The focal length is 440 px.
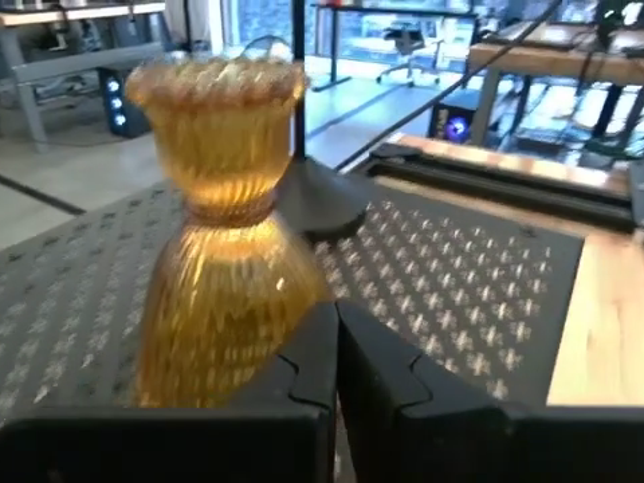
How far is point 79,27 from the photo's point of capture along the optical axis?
326.9 centimetres

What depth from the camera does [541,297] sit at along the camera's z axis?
0.595 ft

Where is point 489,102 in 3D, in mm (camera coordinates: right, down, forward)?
(664, -554, 1774)

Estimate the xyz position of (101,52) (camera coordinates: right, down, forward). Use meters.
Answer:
(-1.752, -1.496, 3.343)

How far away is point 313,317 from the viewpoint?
3.64 inches

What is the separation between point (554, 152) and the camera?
103.41 inches

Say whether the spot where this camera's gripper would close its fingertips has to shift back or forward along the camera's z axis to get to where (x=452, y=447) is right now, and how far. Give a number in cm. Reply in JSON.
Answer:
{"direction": "back", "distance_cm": 6.5}

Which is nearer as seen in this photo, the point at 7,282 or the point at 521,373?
the point at 521,373

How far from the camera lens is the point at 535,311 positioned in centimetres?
17.4

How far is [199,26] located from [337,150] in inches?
116.21

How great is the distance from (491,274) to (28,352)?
188 millimetres

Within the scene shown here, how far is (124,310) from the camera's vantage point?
17.1cm

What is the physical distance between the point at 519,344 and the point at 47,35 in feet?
13.11

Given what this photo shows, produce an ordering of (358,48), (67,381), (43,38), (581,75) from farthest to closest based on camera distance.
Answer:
(358,48) > (43,38) > (581,75) > (67,381)

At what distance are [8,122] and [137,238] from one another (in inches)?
175.66

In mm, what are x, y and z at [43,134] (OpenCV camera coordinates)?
(-2142, -822, 3208)

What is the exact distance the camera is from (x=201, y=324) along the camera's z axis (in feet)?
0.34

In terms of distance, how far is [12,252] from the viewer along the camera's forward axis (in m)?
0.20

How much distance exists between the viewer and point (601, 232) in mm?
512

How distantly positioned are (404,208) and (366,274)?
0.214 ft

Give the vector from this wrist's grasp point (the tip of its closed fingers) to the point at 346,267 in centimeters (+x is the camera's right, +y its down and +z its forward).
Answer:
(0.7, -0.8, 8.9)

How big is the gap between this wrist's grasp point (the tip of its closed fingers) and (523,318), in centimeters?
9.6

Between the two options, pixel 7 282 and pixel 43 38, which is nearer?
pixel 7 282

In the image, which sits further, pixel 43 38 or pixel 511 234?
pixel 43 38

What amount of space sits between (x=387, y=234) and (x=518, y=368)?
0.09m

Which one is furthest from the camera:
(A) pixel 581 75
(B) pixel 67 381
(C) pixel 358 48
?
(C) pixel 358 48

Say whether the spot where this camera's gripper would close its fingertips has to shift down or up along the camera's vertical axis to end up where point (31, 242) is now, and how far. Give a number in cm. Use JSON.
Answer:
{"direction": "up", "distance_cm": 2.0}
